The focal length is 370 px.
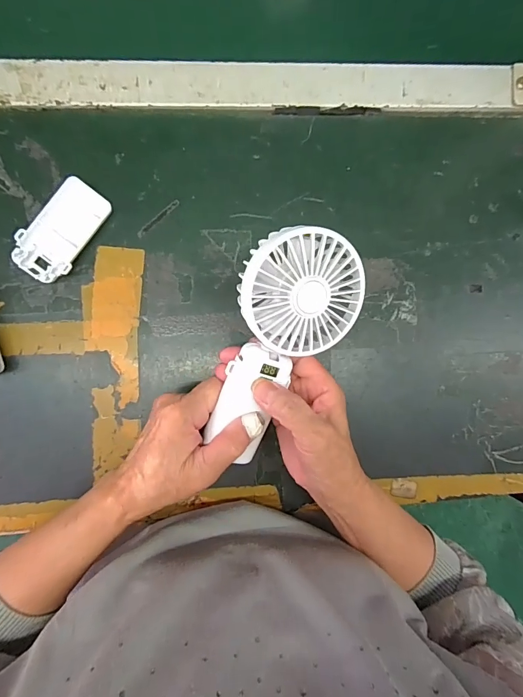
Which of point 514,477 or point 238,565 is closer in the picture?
point 238,565

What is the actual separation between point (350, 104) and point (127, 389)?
14.00 inches

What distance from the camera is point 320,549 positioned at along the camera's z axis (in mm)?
306

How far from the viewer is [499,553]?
1108 millimetres

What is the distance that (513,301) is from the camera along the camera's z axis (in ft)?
1.265

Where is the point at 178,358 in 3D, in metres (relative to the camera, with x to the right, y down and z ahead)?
(-0.081, 0.011, 0.370)

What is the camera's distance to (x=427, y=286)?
38.3 cm

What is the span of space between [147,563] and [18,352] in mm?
229

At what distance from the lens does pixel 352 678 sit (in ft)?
0.694

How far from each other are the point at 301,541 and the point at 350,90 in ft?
1.390

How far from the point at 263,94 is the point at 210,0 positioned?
0.297 m

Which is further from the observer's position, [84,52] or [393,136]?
[84,52]

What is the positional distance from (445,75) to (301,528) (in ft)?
1.489

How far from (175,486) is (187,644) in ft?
0.305

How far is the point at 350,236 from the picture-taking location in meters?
0.379

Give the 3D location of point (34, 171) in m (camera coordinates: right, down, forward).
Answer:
(-0.211, -0.164, 0.359)

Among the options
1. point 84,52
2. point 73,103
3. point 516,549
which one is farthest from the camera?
point 516,549

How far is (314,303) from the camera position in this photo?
0.256 m

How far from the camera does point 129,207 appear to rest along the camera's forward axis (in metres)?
0.366

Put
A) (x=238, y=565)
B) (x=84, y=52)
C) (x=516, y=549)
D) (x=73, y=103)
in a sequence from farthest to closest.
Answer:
(x=516, y=549) → (x=84, y=52) → (x=73, y=103) → (x=238, y=565)

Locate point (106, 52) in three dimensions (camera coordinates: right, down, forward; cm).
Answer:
(-20.9, -39.9, 52.2)

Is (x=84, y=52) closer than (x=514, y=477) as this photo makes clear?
No

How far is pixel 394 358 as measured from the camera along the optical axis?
38.2 centimetres
